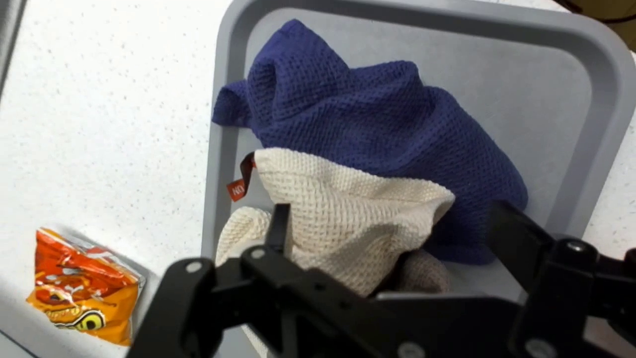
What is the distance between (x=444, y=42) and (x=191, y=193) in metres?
0.264

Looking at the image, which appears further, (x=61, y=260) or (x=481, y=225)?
(x=61, y=260)

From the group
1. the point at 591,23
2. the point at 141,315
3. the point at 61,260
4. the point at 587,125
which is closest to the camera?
the point at 591,23

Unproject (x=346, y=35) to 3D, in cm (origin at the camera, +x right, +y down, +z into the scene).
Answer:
(2.0, -11.0, 28.4)

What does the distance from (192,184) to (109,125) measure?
0.333 feet

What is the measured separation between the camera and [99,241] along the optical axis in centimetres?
39.8

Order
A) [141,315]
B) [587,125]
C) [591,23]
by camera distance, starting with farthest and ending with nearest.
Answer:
[141,315] > [587,125] > [591,23]

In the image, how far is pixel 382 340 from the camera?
0.072 metres

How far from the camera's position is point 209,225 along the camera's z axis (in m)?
0.340

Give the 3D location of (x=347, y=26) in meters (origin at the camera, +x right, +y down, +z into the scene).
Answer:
(0.020, -0.115, 0.282)

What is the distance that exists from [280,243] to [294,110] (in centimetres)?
13.7

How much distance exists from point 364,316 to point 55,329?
528 millimetres

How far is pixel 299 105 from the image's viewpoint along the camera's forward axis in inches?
9.53

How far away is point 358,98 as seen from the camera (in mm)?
247

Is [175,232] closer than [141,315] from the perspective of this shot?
Yes

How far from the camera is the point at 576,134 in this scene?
0.266 meters

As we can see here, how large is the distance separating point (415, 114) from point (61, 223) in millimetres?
397

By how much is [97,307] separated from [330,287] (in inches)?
15.01

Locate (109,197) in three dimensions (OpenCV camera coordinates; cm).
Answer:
(-22.2, 2.4, 37.9)

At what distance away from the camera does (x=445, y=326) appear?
82 mm

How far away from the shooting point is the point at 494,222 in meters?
0.151

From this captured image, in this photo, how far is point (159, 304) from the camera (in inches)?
3.53

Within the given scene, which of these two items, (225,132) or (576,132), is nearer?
(576,132)
